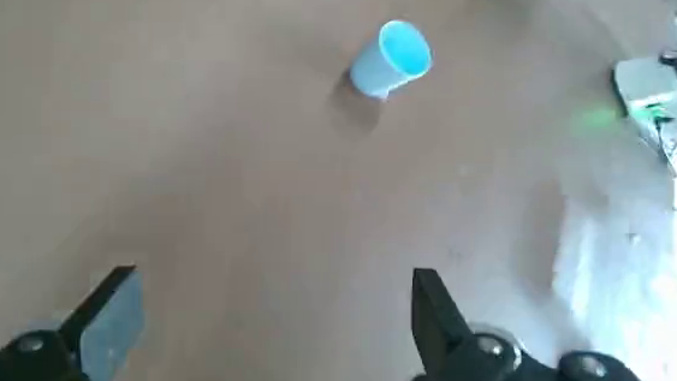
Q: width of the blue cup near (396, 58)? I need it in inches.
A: about 2.6 inches
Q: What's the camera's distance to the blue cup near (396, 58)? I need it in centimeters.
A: about 59.8 centimeters
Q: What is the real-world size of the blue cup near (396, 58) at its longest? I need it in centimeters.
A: about 10.6 centimeters
